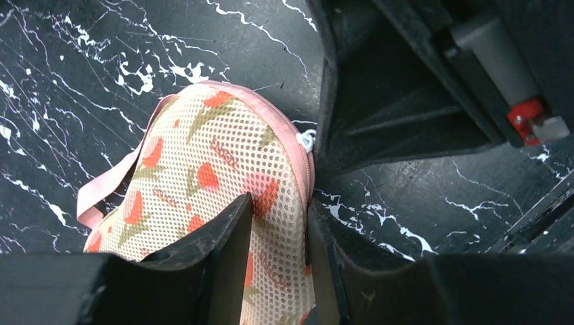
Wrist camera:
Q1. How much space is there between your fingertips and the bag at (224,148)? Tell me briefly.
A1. Approximately 40 millimeters.

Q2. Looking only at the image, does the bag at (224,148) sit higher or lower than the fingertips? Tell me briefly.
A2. The bag at (224,148) is higher in the image.

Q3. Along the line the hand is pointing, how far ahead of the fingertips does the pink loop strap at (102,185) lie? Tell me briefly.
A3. Looks like 91 millimeters.

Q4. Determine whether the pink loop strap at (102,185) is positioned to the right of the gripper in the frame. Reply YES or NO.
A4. NO

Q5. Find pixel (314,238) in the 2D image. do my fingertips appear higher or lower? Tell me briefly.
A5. The fingertips are higher in the 2D image.

